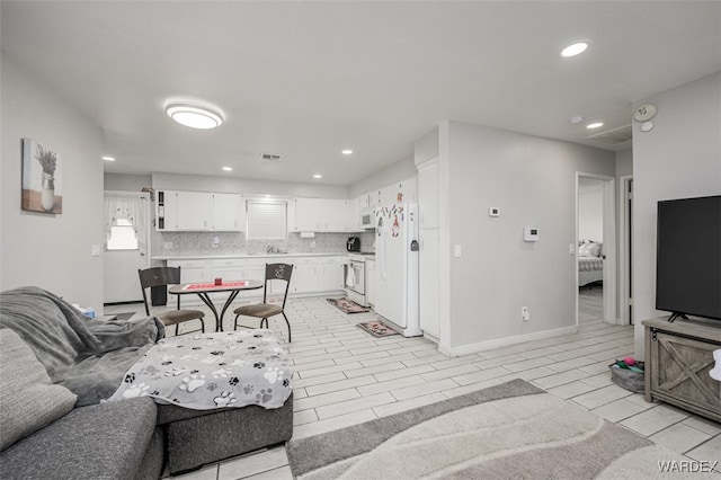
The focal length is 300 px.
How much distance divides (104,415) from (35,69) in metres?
2.69

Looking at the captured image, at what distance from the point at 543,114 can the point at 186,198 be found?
6.12 meters

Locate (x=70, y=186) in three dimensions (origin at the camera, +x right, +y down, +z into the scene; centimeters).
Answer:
(-278, -51, 283)

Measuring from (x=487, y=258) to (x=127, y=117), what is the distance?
14.1 feet

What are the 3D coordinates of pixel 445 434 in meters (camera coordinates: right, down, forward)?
(0.56, 1.27, 1.94)

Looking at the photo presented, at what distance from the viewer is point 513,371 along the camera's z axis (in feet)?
9.51

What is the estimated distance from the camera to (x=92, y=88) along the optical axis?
258 centimetres

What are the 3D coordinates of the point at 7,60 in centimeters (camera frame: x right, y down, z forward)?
(-253, -129, 212)

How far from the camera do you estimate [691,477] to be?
5.29ft

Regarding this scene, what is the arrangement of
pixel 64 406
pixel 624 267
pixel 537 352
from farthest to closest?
pixel 624 267, pixel 537 352, pixel 64 406

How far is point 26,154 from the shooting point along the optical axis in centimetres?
219

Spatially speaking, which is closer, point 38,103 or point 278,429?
point 278,429

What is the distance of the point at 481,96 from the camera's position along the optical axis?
2.74m

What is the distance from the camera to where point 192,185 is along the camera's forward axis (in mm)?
5988

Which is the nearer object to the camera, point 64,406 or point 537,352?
point 64,406

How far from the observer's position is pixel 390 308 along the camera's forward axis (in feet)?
13.9

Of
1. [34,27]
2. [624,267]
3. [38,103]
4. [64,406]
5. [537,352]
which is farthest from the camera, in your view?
[624,267]

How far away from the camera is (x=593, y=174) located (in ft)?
13.7

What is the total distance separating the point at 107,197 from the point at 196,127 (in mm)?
4183

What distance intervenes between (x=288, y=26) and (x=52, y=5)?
130cm

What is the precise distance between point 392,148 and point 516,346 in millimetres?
3077

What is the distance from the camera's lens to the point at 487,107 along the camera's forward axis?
297 cm
